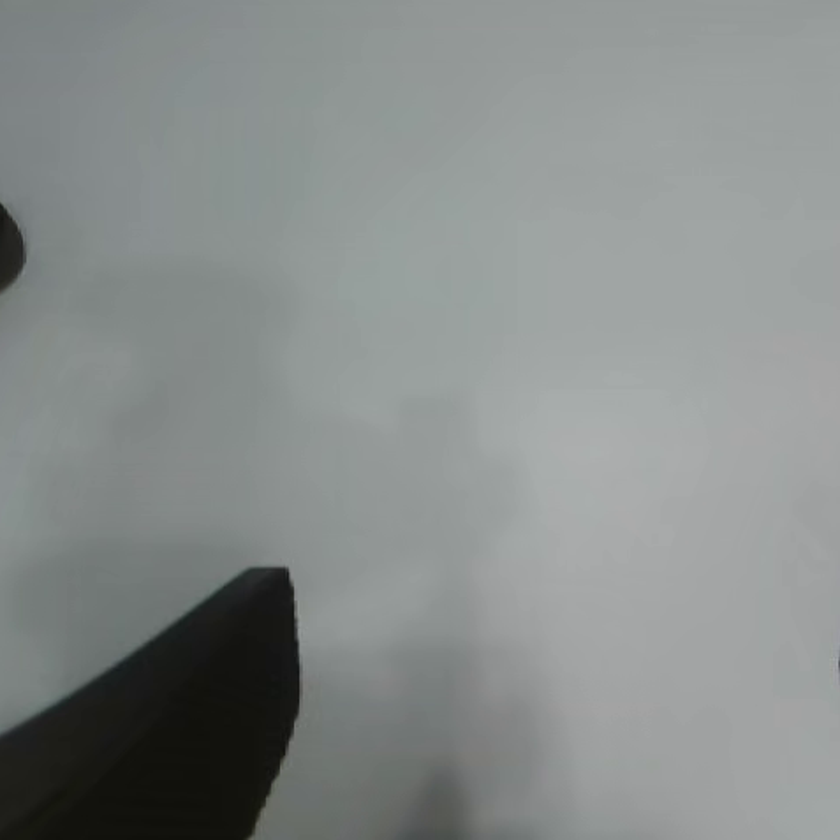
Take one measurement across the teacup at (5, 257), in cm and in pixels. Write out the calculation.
True span: about 3.7 cm
Endpoints: (5, 208), (5, 289)
Span in the image = 289 - 208 = 81 px
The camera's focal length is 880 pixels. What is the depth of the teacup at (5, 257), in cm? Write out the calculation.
Distance = focal length * true span / span in the image = 880 * 3.7 / 81 = 40.2 cm
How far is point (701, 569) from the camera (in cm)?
36.4
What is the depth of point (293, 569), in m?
0.36
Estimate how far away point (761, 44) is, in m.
0.50
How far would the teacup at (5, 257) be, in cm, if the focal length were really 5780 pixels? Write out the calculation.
Distance = focal length * true span / span in the image = 5780 * 3.7 / 81 = 264.0 cm
